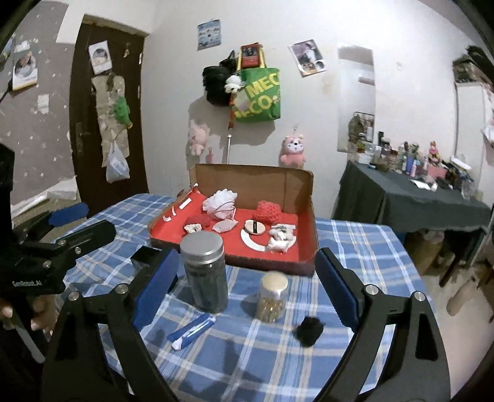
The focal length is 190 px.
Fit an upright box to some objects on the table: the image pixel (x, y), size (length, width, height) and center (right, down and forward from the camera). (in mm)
- black fluffy object: [307, 332]; [34, 28, 35]; [87, 182, 208] mm
- small jar: [202, 252]; [53, 48, 125]; [-57, 112, 254] mm
- small jar: [273, 295]; [39, 34, 76]; [35, 143, 245] mm

